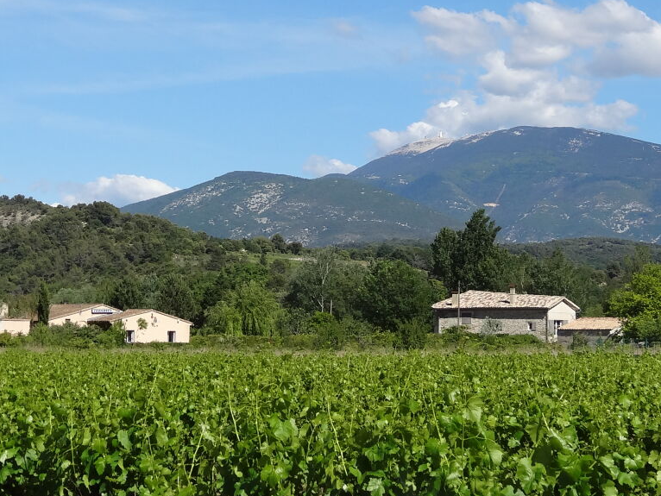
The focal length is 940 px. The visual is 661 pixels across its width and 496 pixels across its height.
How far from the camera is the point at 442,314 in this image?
75497 millimetres

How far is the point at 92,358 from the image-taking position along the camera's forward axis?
101 feet

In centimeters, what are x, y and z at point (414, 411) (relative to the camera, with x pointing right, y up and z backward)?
(77, -151, -866)

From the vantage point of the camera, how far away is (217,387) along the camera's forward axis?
40.1 feet

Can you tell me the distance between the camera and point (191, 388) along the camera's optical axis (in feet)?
40.3

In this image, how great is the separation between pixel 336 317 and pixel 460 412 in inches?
2866

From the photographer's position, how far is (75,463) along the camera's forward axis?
8.28 metres

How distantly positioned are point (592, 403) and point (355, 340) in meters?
41.2

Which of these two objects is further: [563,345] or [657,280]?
[657,280]

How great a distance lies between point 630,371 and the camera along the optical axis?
18.9 m

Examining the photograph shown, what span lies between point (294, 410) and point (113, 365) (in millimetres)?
14429

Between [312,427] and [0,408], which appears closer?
[312,427]

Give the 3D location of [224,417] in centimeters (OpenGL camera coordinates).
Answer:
(-97, -155, -863)

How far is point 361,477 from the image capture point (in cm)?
663

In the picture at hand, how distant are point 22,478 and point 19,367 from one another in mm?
13363

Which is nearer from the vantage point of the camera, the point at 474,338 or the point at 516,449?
the point at 516,449

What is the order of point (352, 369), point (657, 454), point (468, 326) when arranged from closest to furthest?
point (657, 454)
point (352, 369)
point (468, 326)

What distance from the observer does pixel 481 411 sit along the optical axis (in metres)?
7.43

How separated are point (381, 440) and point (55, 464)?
3.15 meters

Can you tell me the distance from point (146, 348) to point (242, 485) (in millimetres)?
42883

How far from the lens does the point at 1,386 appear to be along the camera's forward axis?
14.7 meters

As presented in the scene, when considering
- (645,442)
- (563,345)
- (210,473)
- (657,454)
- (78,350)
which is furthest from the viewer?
(563,345)

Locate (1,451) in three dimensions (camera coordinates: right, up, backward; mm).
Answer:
(-2952, -1826, -8477)
